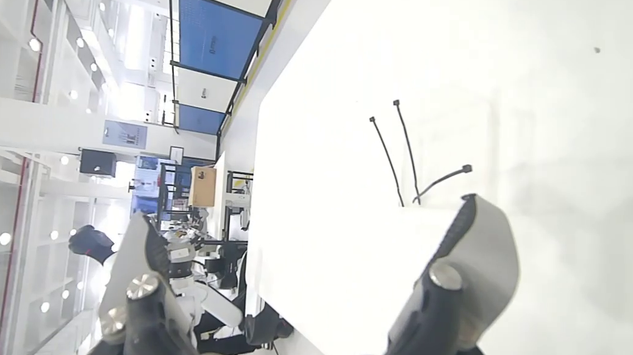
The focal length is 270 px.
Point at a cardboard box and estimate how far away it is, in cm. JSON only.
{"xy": [202, 178], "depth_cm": 210.3}
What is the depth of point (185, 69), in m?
3.519
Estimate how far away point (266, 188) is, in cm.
76.6
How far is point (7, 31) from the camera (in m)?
3.380
